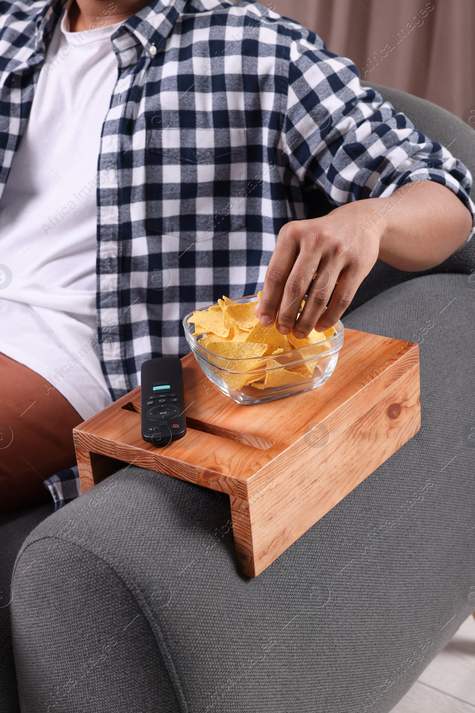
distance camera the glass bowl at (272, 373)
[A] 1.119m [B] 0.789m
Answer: [B]
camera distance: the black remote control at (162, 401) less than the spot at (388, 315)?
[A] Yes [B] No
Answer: [A]
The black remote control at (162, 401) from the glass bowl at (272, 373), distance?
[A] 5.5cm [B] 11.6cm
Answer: [B]
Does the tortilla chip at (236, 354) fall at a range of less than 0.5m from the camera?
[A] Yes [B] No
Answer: [B]
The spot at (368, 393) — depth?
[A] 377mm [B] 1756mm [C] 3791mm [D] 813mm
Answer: [D]
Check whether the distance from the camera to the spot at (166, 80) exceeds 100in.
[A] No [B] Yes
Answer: [A]
